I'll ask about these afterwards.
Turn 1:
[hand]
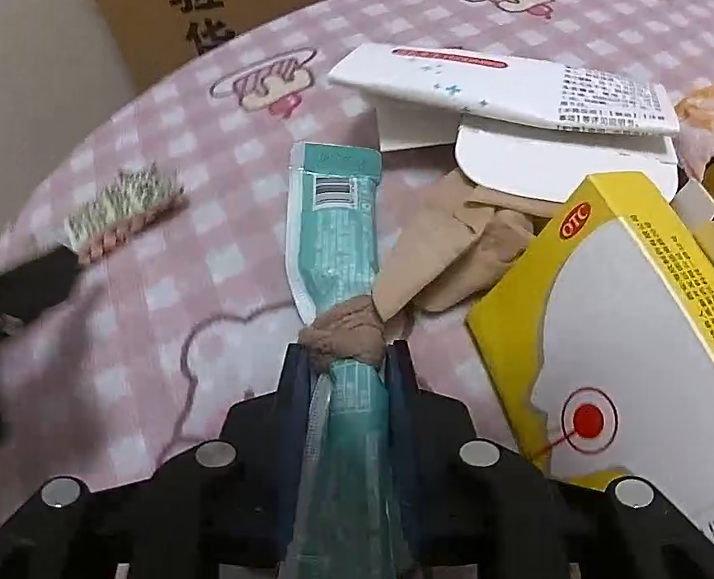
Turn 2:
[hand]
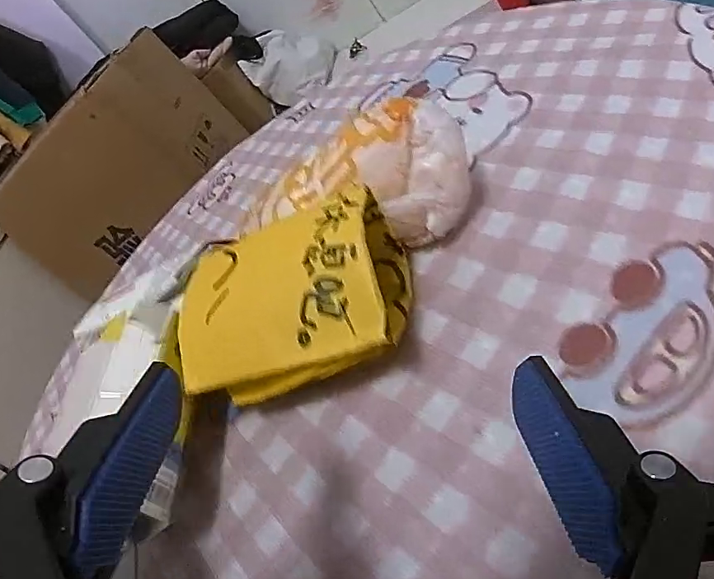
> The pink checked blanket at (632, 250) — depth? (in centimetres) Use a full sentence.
Measured from the camera, the pink checked blanket at (632, 250) is 14.6 cm away.
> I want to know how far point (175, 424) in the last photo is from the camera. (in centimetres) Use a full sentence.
Looking through the camera, point (175, 424) in the last photo is about 10.8 cm away.
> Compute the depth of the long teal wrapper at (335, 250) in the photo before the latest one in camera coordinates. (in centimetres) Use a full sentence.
The distance between the lens and the long teal wrapper at (335, 250) in the photo before the latest one is 14.5 cm.
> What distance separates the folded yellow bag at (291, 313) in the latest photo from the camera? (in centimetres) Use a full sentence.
The distance between the lens and the folded yellow bag at (291, 313) in the latest photo is 17.2 cm.
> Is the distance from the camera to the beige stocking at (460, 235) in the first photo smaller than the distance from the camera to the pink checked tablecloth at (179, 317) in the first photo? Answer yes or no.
Yes
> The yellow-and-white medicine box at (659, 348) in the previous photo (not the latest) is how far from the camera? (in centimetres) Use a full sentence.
Relative to the camera, the yellow-and-white medicine box at (659, 348) in the previous photo (not the latest) sits at a depth of 8.2 cm.
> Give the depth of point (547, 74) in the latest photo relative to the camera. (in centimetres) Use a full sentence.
The depth of point (547, 74) in the latest photo is 22.4 cm.
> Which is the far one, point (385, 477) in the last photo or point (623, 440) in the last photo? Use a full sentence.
As for point (385, 477) in the last photo and point (623, 440) in the last photo, the farther away is point (385, 477) in the last photo.
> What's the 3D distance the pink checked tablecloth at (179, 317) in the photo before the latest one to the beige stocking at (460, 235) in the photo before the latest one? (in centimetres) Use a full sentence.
A straight line from the pink checked tablecloth at (179, 317) in the photo before the latest one to the beige stocking at (460, 235) in the photo before the latest one would be 8.8 cm long.
